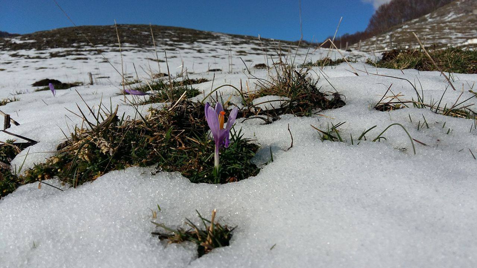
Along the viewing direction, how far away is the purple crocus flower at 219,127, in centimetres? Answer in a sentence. Relative to the camera, the purple crocus flower at 219,127 sits at a depth of 39.5 cm.
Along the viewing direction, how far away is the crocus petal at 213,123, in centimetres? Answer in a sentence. Relative to the camera, the crocus petal at 213,123 sits at a depth of 39.0 cm.
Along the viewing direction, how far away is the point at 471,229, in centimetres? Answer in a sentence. Relative to the camera, the point at 471,229 sits at a depth of 31.5 cm.
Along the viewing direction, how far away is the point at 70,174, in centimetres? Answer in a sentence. Relative to the camera, the point at 70,174 sits at a depth of 49.7 cm.
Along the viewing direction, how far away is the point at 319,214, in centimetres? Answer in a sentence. Relative to the camera, the point at 319,214 sits at a depth of 35.0 cm.
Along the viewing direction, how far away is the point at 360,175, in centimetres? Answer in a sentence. Relative to the camera, the point at 360,175 sits at a depth of 40.5 cm.
